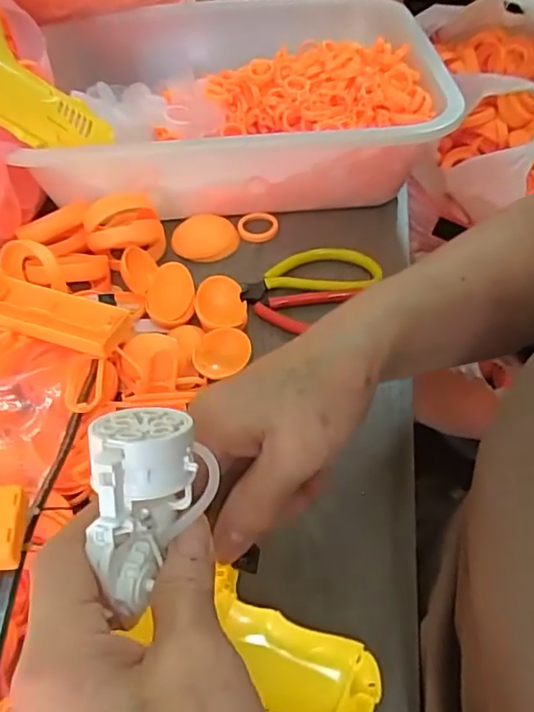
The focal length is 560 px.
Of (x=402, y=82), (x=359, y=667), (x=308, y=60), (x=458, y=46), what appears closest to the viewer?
(x=359, y=667)

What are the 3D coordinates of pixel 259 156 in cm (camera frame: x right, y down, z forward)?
(-0.6, -15.0, 41.9)

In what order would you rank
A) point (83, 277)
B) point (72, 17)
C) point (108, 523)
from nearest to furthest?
1. point (108, 523)
2. point (83, 277)
3. point (72, 17)

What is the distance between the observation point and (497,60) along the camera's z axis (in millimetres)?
764

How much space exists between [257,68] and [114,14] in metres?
0.192

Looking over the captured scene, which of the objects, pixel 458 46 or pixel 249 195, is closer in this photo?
pixel 249 195

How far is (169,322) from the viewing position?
0.400 metres

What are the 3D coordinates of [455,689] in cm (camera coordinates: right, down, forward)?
(7.8, 13.8, 23.1)

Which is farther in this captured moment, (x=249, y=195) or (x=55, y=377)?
(x=249, y=195)

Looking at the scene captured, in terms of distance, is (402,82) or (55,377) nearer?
(55,377)

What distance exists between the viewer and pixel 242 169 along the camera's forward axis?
1.432 ft

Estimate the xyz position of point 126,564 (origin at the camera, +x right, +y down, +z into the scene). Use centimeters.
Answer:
(-4.6, 6.8, 18.2)

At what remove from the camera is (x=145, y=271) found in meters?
0.431

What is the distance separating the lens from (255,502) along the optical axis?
8.66 inches

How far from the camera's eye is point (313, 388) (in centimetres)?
22.1

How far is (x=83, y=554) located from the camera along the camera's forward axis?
6.89 inches

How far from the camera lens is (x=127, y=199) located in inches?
16.56

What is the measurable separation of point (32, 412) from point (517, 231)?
28.0 centimetres

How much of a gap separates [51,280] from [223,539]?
254 mm

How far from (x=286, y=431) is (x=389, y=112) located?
1.119 feet

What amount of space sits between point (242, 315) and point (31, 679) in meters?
0.293

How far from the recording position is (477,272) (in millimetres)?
284

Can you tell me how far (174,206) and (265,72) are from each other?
151 millimetres
